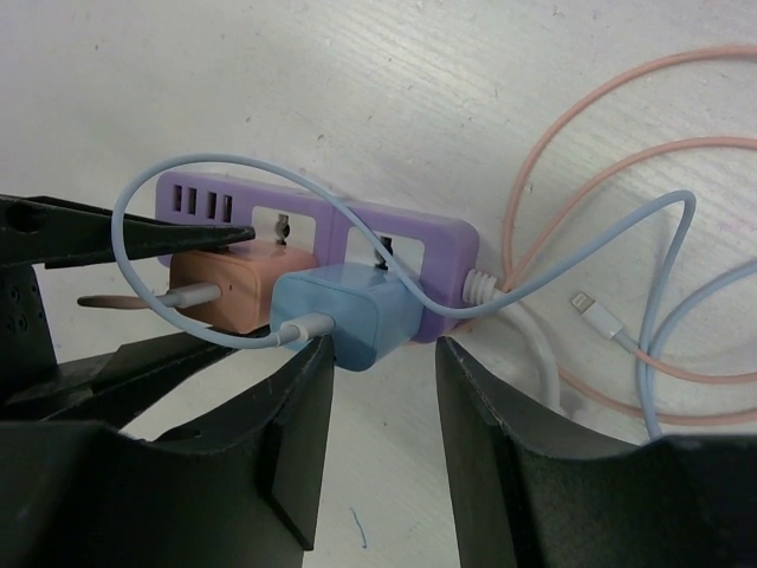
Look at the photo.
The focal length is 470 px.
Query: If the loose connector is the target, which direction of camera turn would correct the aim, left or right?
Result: Right
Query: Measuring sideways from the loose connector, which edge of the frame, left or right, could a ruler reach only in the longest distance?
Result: Left
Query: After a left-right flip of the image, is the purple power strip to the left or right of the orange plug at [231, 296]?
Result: Left
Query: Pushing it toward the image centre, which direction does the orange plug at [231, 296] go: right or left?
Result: Right
